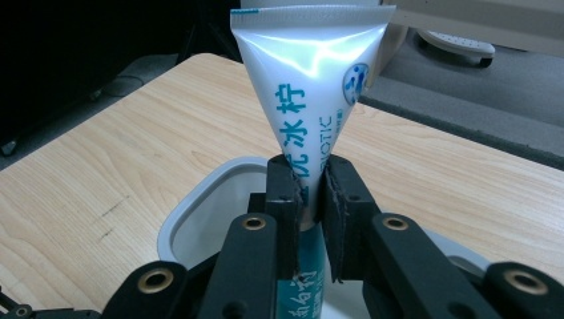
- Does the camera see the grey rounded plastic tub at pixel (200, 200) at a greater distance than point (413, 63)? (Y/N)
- N
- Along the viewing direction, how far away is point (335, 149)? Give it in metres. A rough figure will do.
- Somewhere near 0.33 m.
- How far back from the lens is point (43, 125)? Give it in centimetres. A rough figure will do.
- Point (43, 125) sits about 124 cm away.
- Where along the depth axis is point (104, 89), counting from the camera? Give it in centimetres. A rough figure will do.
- 150 cm.
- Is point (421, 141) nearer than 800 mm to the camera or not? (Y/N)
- Y
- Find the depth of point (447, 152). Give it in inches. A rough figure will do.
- Maybe 13 in.
